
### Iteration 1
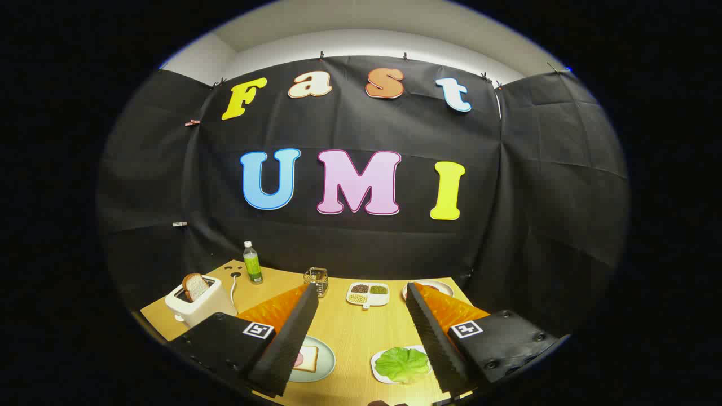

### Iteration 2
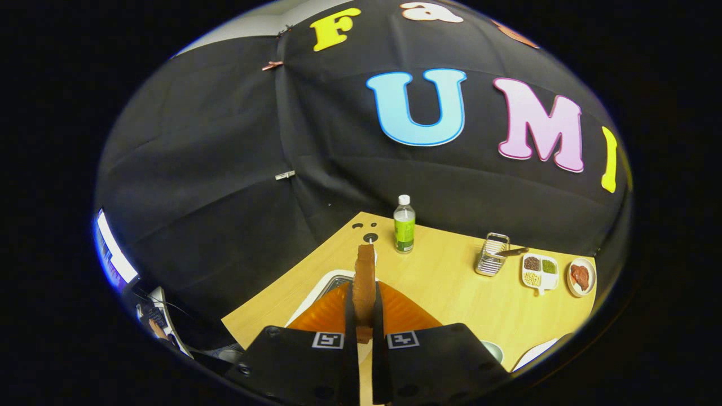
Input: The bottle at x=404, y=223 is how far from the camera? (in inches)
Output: Approximately 20.4 inches.
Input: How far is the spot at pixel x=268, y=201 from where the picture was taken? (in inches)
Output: Approximately 30.3 inches.
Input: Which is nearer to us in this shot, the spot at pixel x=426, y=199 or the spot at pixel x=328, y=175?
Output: The spot at pixel x=426, y=199.
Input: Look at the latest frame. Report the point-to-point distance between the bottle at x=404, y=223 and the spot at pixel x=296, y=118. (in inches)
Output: Approximately 29.2 inches.
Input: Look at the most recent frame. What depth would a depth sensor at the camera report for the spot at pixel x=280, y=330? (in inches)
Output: Approximately 2.5 inches.
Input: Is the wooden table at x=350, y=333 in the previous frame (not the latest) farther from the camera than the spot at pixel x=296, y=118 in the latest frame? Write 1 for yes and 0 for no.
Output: 0
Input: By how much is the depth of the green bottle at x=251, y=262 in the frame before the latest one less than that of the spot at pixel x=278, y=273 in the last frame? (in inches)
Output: 8.5 inches.
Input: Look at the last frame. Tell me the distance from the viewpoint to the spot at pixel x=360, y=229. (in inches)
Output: Approximately 29.1 inches.
